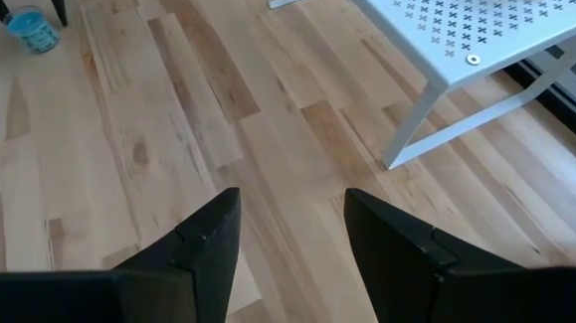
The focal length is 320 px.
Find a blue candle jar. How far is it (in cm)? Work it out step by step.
Position in the image: (28, 25)
Edge pixels: (16, 10), (47, 50)
Span in the image = √((47 − 16)² + (50 − 10)²) = 51 px
Actual span ≈ 6.9 cm
Distance from the camera = focal length × actual span ÷ span in the image = 320 × 6.9 ÷ 51 = 43.3 cm
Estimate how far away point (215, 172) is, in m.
0.367
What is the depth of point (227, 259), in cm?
8.4
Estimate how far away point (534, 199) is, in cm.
34.3
